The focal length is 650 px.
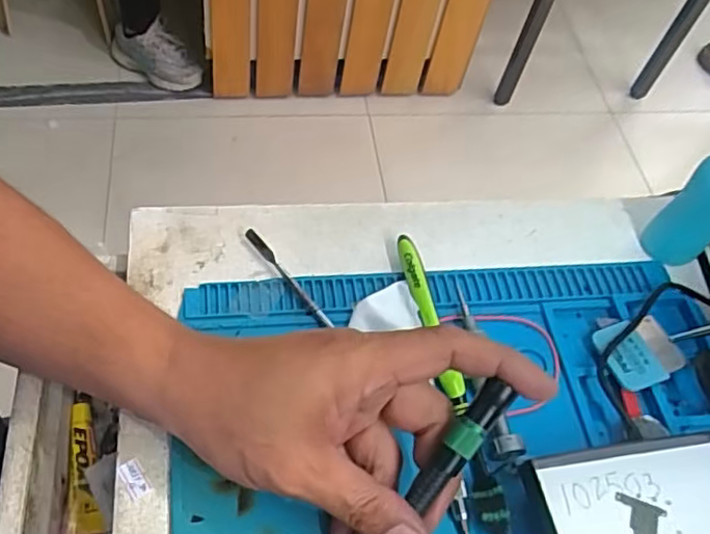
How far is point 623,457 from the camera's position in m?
0.357

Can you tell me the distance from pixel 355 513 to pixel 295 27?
4.622ft

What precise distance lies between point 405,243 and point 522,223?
91 mm

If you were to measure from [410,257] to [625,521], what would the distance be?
182 millimetres

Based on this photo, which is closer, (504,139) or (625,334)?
(625,334)

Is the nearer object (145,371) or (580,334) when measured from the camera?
(145,371)

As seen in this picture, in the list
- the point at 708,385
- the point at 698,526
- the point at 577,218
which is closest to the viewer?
the point at 698,526

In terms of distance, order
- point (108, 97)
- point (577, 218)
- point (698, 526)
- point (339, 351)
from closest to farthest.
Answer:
point (339, 351) → point (698, 526) → point (577, 218) → point (108, 97)

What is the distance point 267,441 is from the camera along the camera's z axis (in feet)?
0.897

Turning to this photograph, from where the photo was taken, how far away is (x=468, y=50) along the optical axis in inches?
63.41

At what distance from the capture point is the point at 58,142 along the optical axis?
153.4 centimetres

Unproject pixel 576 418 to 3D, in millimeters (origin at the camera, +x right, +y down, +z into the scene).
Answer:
(123, 87, 389)

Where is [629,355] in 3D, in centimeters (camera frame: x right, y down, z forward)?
(15.4, 5.2, 39.9)

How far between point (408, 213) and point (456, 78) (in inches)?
51.19

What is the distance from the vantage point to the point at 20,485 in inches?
12.96

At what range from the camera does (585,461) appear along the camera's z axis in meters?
0.349

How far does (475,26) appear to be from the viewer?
1558mm

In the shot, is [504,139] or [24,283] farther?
[504,139]

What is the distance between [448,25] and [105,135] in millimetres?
836

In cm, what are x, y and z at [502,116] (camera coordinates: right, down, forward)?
(35.1, -36.4, 169.7)

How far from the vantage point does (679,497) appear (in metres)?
0.351

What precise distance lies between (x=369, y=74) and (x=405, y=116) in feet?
0.443

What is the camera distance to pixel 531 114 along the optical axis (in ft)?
5.618
